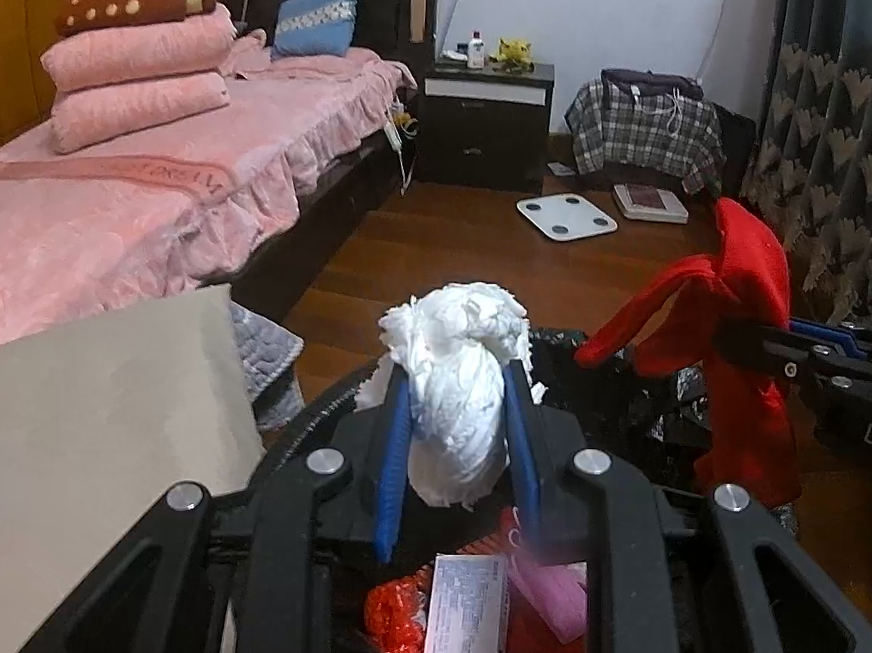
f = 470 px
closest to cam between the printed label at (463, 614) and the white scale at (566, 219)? printed label
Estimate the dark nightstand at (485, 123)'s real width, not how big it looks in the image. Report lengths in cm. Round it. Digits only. 50
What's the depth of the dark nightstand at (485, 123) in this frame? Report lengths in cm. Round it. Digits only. 169
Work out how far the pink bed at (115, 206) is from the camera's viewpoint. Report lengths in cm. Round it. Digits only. 71
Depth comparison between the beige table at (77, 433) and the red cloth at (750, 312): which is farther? beige table
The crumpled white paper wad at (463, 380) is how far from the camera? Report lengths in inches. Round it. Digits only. 4
